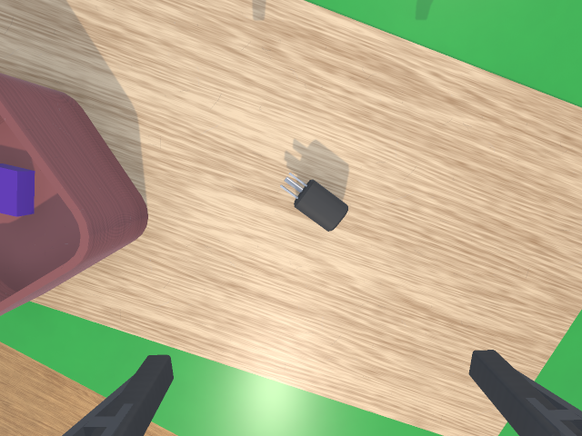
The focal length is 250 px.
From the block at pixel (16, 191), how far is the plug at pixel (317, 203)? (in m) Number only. 0.268
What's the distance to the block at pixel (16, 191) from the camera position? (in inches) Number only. 9.0
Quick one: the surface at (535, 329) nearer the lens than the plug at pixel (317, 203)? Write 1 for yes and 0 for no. 0
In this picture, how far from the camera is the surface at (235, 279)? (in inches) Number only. 10.2
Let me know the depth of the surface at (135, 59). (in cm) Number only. 22.0
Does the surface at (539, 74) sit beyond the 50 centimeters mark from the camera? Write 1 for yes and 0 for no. 0
